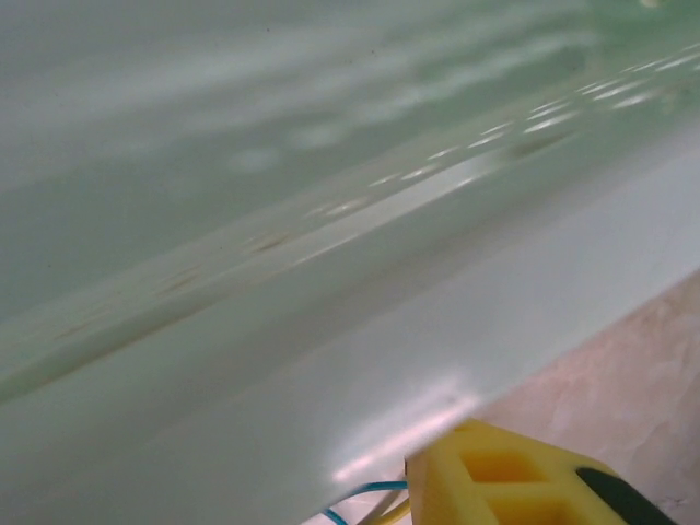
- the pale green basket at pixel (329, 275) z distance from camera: 12cm
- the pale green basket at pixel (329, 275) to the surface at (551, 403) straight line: 8cm
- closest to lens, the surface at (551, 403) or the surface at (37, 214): The surface at (37, 214)
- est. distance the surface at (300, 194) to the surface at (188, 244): 3cm
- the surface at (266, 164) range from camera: 11cm
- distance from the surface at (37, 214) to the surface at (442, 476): 10cm
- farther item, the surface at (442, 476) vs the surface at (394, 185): The surface at (394, 185)
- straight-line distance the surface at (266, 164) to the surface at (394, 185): 4cm
